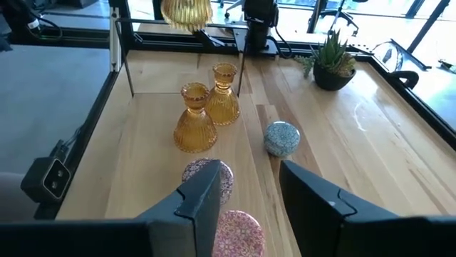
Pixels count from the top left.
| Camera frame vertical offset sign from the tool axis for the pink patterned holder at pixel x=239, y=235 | Down |
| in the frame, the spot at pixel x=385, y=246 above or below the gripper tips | Below |
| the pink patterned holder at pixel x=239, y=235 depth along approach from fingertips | 0.09 meters |
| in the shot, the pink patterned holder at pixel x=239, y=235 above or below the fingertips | Below |
